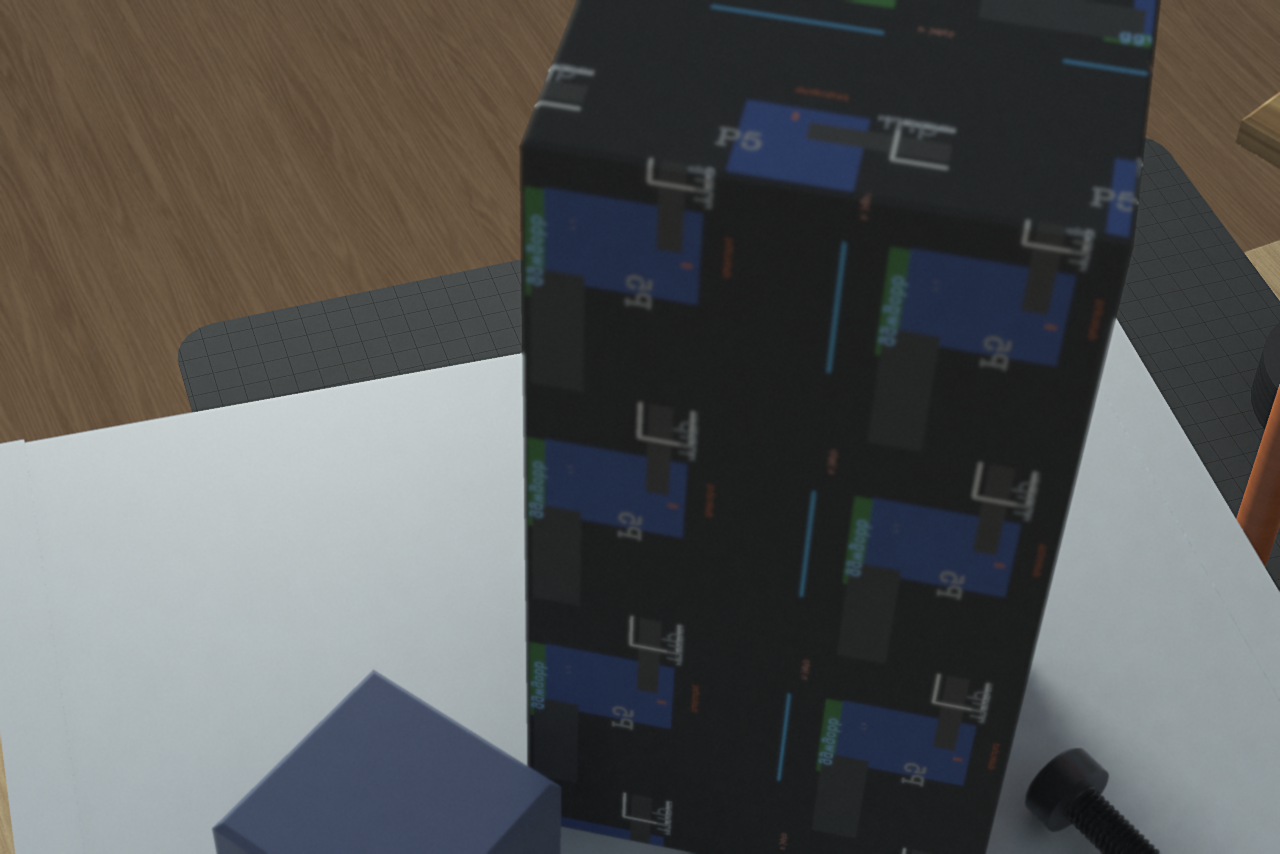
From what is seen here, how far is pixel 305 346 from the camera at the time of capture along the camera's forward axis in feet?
2.586

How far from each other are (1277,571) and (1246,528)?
0.172 meters

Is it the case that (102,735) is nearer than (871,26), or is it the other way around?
(871,26)

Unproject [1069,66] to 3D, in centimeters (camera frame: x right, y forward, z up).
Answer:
(6.0, 33.4, 5.1)

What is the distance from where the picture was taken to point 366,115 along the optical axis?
7.368 ft

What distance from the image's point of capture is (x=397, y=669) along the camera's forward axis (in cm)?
46.2

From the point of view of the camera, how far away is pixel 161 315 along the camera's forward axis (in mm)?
2054

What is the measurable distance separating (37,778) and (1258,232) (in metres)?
1.869

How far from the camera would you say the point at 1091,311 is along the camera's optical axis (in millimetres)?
319

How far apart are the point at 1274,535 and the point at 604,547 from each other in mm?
251

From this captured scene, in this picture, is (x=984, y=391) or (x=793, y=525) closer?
(x=984, y=391)

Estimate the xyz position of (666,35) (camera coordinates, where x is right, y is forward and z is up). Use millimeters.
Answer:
(4, 336, 55)

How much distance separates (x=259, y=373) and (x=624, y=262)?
0.464 meters

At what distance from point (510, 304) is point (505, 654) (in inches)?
13.81

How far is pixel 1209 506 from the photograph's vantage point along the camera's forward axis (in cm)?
49.6

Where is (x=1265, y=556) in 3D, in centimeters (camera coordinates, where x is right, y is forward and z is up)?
(15.2, 57.6, -3.1)

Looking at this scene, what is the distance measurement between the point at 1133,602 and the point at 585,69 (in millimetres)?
202

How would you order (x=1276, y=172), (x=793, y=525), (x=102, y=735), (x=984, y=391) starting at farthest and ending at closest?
(x=1276, y=172) > (x=102, y=735) > (x=793, y=525) > (x=984, y=391)

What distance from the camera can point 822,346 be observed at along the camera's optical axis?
13.18 inches

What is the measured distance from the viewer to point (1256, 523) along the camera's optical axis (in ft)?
1.860

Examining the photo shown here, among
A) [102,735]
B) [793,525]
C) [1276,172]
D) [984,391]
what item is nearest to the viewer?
[984,391]

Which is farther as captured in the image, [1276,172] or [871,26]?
[1276,172]

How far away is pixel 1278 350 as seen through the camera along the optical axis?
77.3 cm
